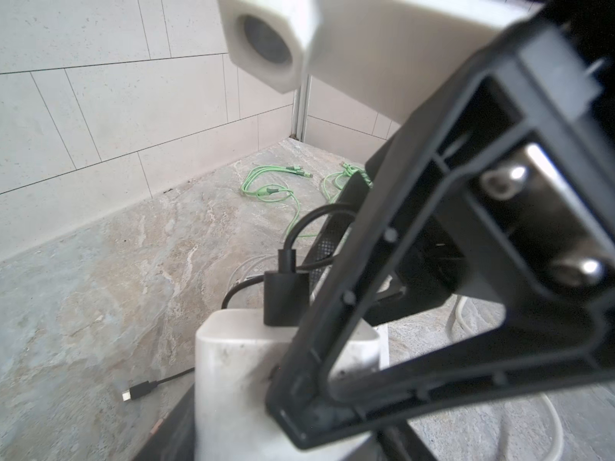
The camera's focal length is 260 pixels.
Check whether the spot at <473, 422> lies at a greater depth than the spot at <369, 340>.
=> yes
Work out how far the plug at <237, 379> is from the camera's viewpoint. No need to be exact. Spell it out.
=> seven centimetres
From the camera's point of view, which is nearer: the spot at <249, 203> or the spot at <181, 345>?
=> the spot at <181, 345>
